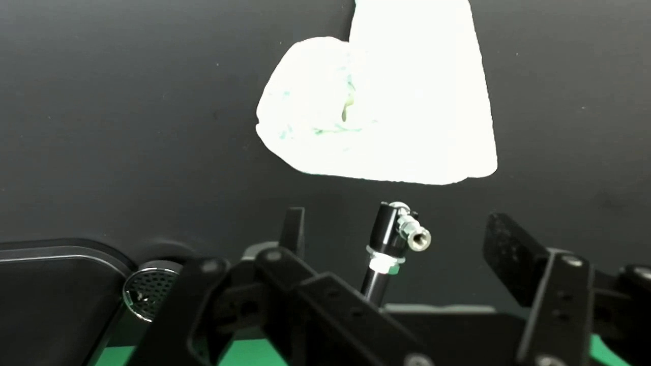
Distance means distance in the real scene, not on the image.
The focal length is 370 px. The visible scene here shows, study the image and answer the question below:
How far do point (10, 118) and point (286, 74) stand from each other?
28.3 cm

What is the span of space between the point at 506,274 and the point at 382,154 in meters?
0.28

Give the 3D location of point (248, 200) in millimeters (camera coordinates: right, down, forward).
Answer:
(-93, 18, 440)

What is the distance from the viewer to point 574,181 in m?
0.46

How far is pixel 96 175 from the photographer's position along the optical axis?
1.357ft

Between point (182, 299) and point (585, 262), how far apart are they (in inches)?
4.80

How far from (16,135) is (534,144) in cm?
56.2

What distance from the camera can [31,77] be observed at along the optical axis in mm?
362

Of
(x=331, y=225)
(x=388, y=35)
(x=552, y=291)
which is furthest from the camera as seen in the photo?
(x=331, y=225)

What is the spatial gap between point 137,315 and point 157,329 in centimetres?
50.1

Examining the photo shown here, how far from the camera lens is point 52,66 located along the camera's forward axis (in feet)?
1.18

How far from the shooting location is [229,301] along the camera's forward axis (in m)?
0.11

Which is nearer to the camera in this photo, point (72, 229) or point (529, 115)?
point (529, 115)

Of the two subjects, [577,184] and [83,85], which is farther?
[577,184]

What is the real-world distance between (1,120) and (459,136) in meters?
0.48

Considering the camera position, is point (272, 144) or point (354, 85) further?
point (272, 144)

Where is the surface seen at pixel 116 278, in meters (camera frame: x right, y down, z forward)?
(-0.257, 0.114, 0.454)

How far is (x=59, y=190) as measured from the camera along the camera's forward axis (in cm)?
42.0

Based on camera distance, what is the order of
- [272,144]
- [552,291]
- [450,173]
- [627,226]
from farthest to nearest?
1. [627,226]
2. [450,173]
3. [272,144]
4. [552,291]

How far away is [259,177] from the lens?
1.399 feet

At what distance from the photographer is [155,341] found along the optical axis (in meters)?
0.08

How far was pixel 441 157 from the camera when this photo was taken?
1.384ft

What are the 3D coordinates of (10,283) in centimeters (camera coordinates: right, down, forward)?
(-34.9, 10.9, 41.2)
